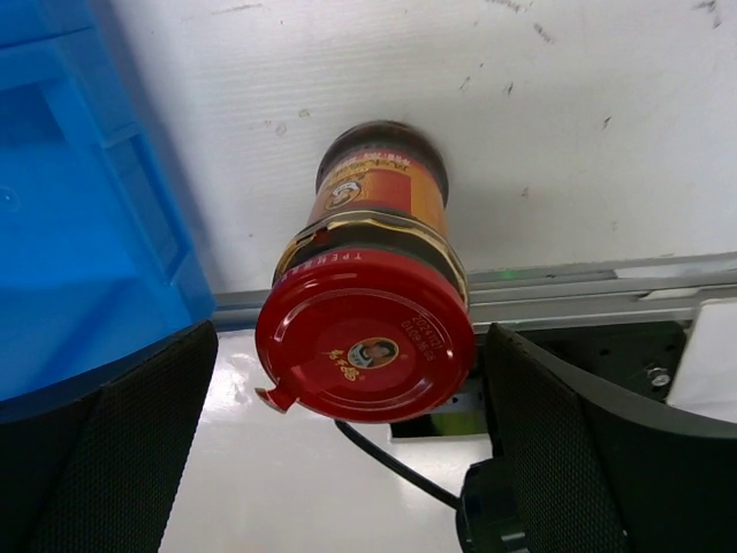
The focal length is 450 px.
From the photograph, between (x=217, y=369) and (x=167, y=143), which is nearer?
(x=167, y=143)

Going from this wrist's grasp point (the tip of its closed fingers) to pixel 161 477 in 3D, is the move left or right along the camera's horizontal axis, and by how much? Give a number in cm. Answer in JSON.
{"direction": "left", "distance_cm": 4.6}

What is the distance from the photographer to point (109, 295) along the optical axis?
28.0 centimetres

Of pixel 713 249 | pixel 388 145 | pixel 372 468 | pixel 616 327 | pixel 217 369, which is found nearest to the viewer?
pixel 388 145

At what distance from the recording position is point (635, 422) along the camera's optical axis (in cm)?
7.1

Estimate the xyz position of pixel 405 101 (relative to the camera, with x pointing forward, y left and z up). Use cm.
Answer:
(22.0, -1.8, 8.9)

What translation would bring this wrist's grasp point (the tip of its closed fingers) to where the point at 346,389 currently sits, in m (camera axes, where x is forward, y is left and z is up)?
(-0.009, 0.001, -0.017)

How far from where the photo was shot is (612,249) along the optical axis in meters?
0.259

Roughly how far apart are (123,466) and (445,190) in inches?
7.22

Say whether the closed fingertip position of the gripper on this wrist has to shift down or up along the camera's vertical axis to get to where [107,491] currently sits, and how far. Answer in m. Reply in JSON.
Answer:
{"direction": "down", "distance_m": 0.026}

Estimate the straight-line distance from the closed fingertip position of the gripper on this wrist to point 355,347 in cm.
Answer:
2.0

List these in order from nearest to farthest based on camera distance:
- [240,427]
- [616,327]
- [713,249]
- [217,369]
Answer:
[713,249], [616,327], [217,369], [240,427]

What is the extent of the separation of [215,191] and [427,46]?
0.137 m

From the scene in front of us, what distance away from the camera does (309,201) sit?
255 mm

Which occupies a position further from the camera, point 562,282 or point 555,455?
point 562,282

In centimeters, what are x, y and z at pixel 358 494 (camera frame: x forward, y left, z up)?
(43.1, 1.0, -20.3)

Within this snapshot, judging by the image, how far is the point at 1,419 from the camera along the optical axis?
73mm

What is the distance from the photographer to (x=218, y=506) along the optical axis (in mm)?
462

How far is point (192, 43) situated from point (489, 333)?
0.619 ft

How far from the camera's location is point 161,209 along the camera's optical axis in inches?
8.83

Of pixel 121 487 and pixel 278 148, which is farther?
pixel 278 148

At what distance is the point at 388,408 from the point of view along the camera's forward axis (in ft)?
0.474

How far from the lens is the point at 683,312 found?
0.282m

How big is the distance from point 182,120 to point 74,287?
14.5 centimetres

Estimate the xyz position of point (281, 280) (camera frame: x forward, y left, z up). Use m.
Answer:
(0.127, 0.024, 0.001)

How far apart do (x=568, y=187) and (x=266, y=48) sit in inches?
6.60

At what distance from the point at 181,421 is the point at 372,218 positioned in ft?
0.261
